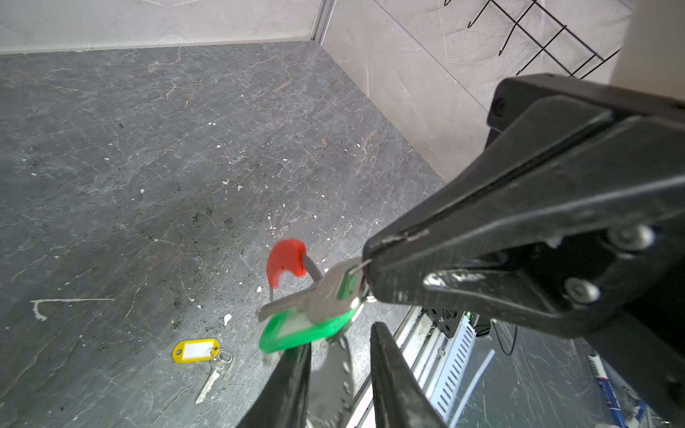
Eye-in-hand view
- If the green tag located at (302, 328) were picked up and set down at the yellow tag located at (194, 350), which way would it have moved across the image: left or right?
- Left
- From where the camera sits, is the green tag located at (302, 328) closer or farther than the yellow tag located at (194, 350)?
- Closer
